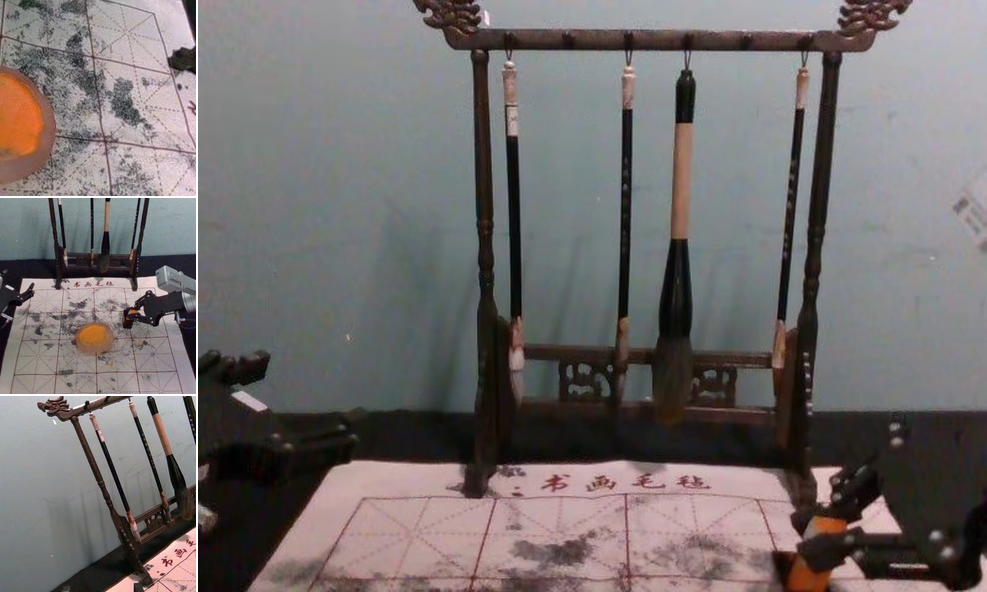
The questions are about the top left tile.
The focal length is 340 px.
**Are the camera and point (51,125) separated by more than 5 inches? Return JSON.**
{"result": true}

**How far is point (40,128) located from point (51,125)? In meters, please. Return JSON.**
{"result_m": 0.010}

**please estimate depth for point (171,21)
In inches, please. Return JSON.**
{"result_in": 18.2}

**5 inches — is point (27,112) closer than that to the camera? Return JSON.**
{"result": false}

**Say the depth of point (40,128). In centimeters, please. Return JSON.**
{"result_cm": 26.8}

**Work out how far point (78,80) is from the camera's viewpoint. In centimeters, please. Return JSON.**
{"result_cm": 33.5}

